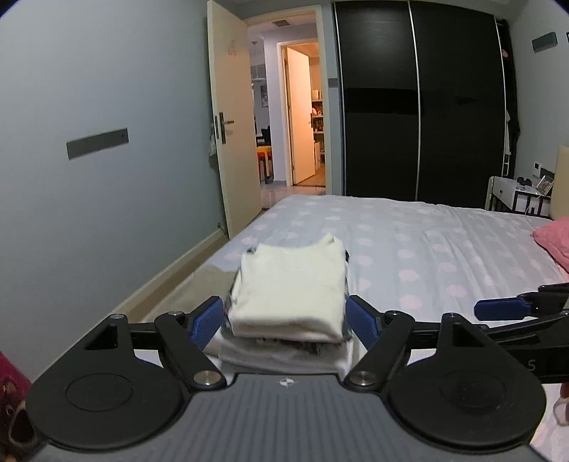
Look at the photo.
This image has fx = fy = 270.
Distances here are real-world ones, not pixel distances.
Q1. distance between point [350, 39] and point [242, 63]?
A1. About 105.2 centimeters.

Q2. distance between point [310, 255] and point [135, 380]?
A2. About 52.9 centimeters.

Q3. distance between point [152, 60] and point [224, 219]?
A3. About 154.1 centimeters.

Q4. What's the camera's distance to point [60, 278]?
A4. Looks like 101.7 centimeters.

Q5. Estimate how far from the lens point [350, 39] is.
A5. Maybe 189.4 centimeters.

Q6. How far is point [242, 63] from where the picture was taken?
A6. Depth: 213.7 centimeters.

